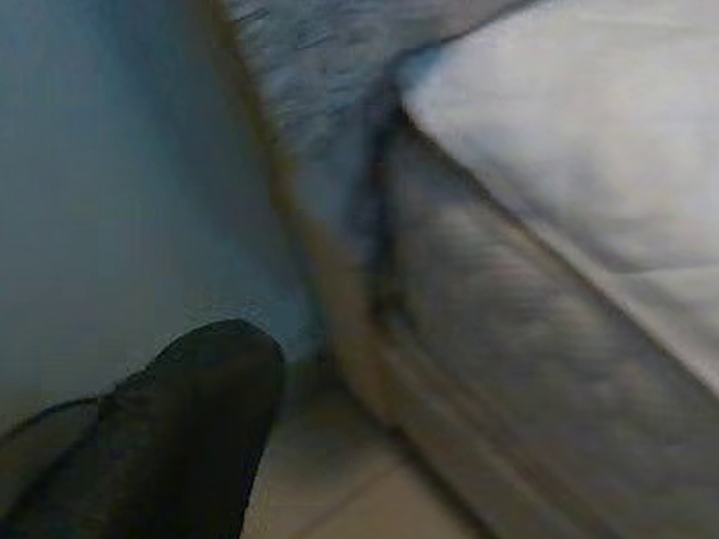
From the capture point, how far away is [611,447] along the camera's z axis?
53.3cm

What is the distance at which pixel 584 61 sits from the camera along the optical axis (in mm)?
535

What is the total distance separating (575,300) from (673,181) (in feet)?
0.334

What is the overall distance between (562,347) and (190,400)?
0.478 metres

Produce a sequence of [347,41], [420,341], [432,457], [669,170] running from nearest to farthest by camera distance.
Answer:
[669,170] → [347,41] → [420,341] → [432,457]

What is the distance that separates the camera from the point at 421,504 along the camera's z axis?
0.937 metres

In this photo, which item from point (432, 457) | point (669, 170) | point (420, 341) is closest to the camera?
point (669, 170)

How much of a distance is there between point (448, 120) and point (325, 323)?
1.352 feet

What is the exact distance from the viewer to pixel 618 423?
50.9 cm

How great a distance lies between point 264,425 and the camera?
93 millimetres

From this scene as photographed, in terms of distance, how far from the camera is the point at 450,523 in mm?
914

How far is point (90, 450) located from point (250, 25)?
436 millimetres

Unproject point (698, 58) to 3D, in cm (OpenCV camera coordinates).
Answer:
(24.6, -15.4, 51.3)

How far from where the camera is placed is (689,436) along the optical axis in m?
0.446

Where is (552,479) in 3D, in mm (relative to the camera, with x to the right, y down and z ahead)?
(177, 194, 652)

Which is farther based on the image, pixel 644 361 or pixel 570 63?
pixel 570 63

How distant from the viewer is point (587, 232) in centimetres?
47.1

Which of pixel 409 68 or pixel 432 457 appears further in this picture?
pixel 432 457

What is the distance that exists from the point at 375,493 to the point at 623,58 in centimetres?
64.8

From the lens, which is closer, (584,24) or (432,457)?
(584,24)

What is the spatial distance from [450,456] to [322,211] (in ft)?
1.269

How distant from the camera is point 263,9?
1.548 ft

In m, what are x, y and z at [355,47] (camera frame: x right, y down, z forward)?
(-0.002, -0.157, 0.529)
